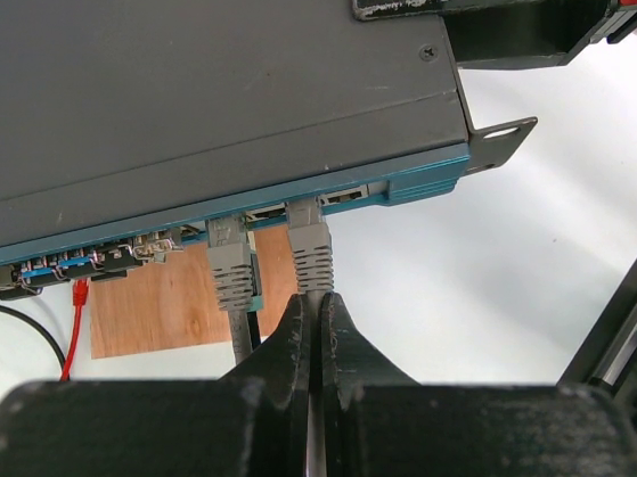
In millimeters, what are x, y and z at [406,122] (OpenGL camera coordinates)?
(27, 36, -137)

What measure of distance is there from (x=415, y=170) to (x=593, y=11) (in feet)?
0.307

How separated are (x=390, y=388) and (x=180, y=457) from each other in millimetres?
16

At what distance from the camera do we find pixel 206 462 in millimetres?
31

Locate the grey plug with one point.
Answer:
(310, 251)

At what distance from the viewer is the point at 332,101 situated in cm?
14.2

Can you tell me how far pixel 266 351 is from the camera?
93 millimetres

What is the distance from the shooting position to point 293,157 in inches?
5.52

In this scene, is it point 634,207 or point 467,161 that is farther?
point 634,207

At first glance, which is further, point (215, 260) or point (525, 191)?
point (525, 191)

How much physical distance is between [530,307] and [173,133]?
38.2 cm

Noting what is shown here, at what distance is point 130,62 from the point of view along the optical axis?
0.155 m

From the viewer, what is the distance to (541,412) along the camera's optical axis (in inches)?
1.29

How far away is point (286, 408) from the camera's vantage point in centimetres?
4.2

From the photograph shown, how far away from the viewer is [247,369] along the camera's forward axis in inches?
3.28

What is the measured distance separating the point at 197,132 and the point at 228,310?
2.35 inches

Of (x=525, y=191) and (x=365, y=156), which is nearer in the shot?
(x=365, y=156)

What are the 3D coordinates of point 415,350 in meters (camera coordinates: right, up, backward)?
(0.093, -0.107, -0.423)

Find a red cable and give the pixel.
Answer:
(76, 313)
